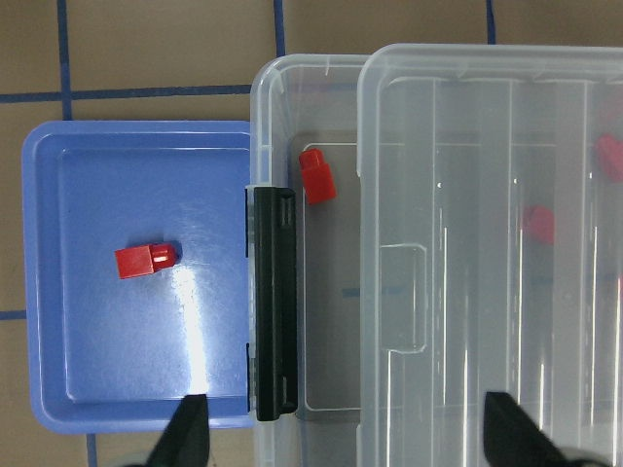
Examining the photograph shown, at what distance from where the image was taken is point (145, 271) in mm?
479

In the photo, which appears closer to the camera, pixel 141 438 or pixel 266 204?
pixel 266 204

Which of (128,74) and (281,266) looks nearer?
(281,266)

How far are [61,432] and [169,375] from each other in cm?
12.2

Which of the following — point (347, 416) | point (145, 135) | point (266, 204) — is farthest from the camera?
point (347, 416)

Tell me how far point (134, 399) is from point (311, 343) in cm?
20.9

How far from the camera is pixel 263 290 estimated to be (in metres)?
0.341

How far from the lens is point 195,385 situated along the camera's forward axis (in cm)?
51.3

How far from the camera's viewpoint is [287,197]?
0.352m

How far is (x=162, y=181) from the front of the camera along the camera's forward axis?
0.505 metres

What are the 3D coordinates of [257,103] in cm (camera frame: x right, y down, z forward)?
(-4.4, -9.9, 34.4)

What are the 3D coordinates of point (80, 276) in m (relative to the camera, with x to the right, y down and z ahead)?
(-0.263, 0.049, 0.502)

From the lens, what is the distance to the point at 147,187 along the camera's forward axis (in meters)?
0.504

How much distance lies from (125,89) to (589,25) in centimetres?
54.4

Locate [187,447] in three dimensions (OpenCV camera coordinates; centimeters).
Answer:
(-3.4, 5.7, 12.0)

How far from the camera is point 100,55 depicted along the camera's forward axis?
0.499m

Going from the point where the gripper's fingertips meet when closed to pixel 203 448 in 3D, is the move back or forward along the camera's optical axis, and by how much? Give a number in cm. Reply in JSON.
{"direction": "back", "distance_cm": 2.2}

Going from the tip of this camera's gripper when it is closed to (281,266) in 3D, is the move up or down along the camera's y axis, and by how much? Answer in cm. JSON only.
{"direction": "up", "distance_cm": 3.3}

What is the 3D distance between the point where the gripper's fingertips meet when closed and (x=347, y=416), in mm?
394

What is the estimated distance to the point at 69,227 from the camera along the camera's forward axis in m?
0.500

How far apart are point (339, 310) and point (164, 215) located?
8.86 inches

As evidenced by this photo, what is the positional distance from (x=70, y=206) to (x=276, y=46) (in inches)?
11.52

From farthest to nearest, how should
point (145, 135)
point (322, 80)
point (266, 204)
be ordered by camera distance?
point (145, 135)
point (322, 80)
point (266, 204)

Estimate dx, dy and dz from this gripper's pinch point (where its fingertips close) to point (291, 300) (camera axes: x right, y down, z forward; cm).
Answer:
(-3.1, -0.6, 19.1)

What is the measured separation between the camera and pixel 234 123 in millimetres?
482

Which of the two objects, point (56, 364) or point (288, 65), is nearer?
point (288, 65)

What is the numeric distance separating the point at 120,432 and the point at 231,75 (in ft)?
1.344
